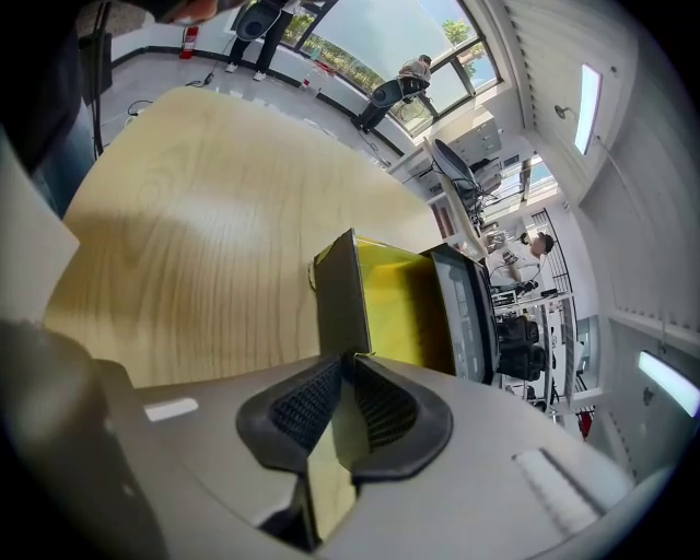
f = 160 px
How far is the spot at pixel (417, 136) from me, looking through this camera?
Answer: 6.48 meters.
Depth to the spot at pixel (399, 141), please.
Answer: 6.35 meters.
Estimate the true distance between the spot at pixel (401, 142) and the spot at pixel (417, 136).
Answer: 1.11 meters.
Along the viewing direction, how far away is the spot at pixel (401, 142)?
Answer: 6.40 meters.
